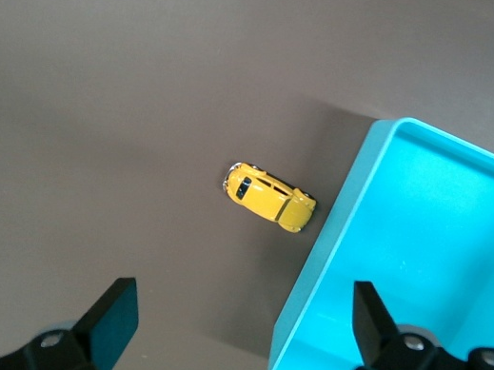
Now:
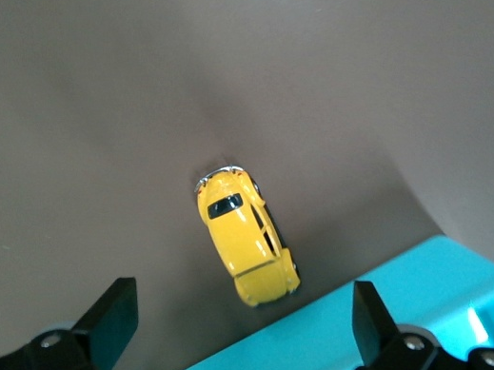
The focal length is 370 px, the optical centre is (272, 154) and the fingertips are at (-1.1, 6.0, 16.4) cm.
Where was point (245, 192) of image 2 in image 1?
[249, 174]
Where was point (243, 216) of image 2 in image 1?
[257, 187]
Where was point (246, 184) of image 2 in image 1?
[247, 169]
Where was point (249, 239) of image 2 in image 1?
[268, 196]
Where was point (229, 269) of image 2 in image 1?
[272, 220]
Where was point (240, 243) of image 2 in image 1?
[266, 202]
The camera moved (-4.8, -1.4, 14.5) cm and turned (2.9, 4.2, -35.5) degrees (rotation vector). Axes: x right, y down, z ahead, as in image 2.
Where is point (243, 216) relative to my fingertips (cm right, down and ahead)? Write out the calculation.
Match in image 1: (257, 187)
Lens distortion: small
Without the rotation = (257, 187) rotated by (-2.9, -4.2, 35.5) degrees = (209, 182)
Parallax in x = 209 - 243 = -34 px
Pixels from centre = 209 - 272 = -63 px
Depth = (focal length * move right - pixels from centre * move ahead) / parallax = (370 * (-4.8) - (-63) * 14.5) / (-34) = (-1776 - (-913.5)) / (-34) = -862.5 / (-34) = 25.4 cm
Right of the camera = (x - centre x) * depth / focal length = (243 - 272) * 25.4 / 370 = -2.0 cm
Down from the camera = (y - centre y) * depth / focal length = (216 - 154) * 25.4 / 370 = 4.3 cm
From the fingertips = (right, down, depth) - fingertips = (-2.0, 4.3, 25.4) - (-1.1, 6.0, 16.4) = (-0.9, -1.7, 9.0) cm
Is that point where the fingertips would close? no
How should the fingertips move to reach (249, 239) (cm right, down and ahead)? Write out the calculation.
Match in image 1: (268, 196)
Lens distortion: small
Without the rotation = (268, 196) rotated by (-2.9, -4.2, 35.5) degrees = (213, 196)
Parallax in y = 196 - 239 = -43 px
Pixels from centre = 196 - 154 = 42 px
Depth = (focal length * move down - pixels from centre * move ahead) / parallax = (370 * (-1.4) - 42 * 14.5) / (-43) = (-518 - 609) / (-43) = -1127 / (-43) = 26.2 cm
Right of the camera = (x - centre x) * depth / focal length = (249 - 272) * 26.2 / 370 = -1.6 cm
Down from the camera = (y - centre y) * depth / focal length = (239 - 154) * 26.2 / 370 = 6.0 cm
From the fingertips = (right, down, depth) - fingertips = (-1.6, 6.0, 26.2) - (-1.1, 6.0, 16.4) = (-0.5, 0.0, 9.8) cm
Is that point where the fingertips would close? no
